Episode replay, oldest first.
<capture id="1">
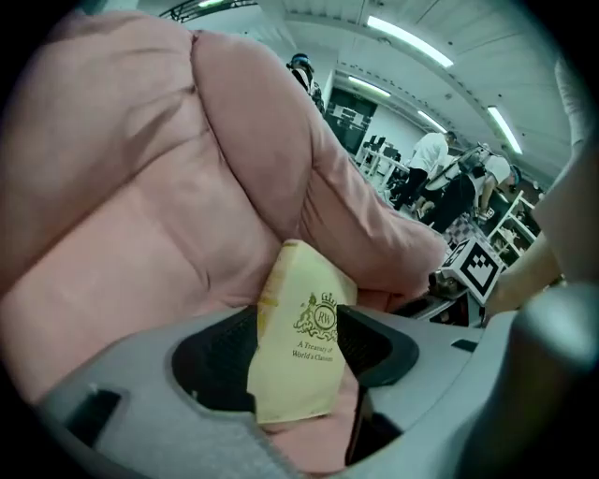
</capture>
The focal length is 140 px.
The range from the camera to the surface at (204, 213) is 12.9 centimeters.
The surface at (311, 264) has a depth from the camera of 18.9 centimeters.
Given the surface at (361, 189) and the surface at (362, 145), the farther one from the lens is the surface at (362, 145).
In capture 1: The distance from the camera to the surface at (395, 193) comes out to 256.7 centimeters.
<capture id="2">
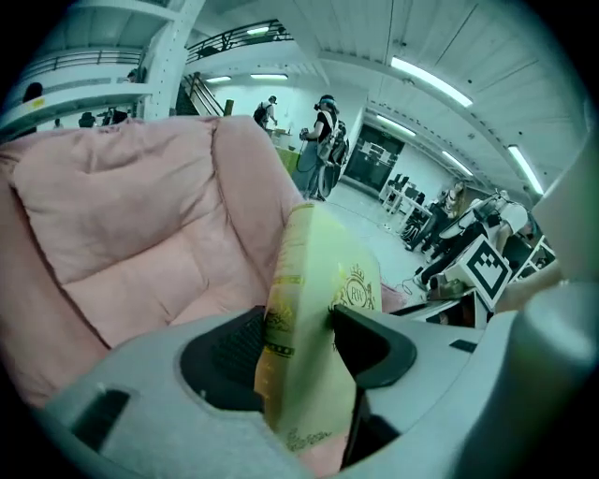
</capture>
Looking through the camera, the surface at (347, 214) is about 290.1 centimeters away.
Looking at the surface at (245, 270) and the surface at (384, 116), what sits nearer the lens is the surface at (245, 270).
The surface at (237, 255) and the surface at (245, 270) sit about 4.2 centimeters from each other.
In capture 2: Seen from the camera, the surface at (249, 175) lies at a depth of 30.7 centimeters.
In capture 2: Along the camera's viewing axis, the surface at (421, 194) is 411.2 centimeters out.
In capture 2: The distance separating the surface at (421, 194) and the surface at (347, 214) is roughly 380.0 centimeters.
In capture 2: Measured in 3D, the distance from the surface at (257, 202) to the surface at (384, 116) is 531.0 centimeters.
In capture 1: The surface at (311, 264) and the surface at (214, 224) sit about 13.0 centimeters from each other.
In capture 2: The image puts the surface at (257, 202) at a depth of 32.7 centimeters.
